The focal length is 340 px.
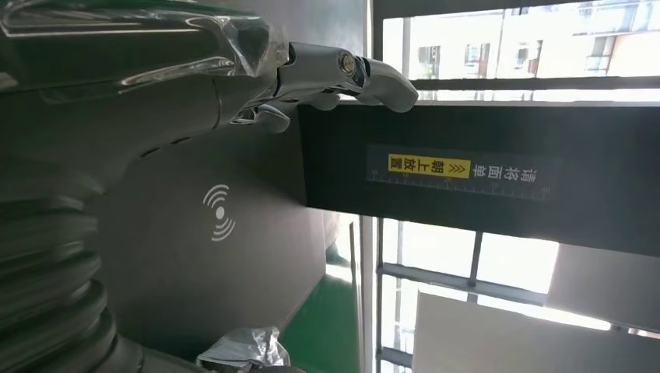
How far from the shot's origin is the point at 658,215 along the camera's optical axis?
0.329 m

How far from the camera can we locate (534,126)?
34.4cm

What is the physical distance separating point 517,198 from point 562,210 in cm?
4.5

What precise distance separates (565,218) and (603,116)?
4.36 inches

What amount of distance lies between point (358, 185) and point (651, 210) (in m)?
0.306

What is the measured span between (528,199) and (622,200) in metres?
0.082

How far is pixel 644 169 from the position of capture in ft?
1.050

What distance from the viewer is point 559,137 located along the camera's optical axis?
33.8 cm

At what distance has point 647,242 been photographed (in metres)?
0.341

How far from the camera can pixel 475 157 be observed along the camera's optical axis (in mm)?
379

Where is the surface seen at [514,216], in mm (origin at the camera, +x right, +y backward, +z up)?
(212, -384, -31)

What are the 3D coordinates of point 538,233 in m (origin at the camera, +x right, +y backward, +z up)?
(0.239, -0.381, -0.050)

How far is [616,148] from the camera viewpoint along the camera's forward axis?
1.060ft

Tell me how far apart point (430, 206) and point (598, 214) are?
0.172 meters

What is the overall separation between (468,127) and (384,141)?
98 millimetres

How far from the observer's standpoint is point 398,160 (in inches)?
16.44

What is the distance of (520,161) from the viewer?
361mm

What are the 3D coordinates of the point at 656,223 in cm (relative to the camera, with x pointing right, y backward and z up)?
(32.5, -33.2, -3.4)
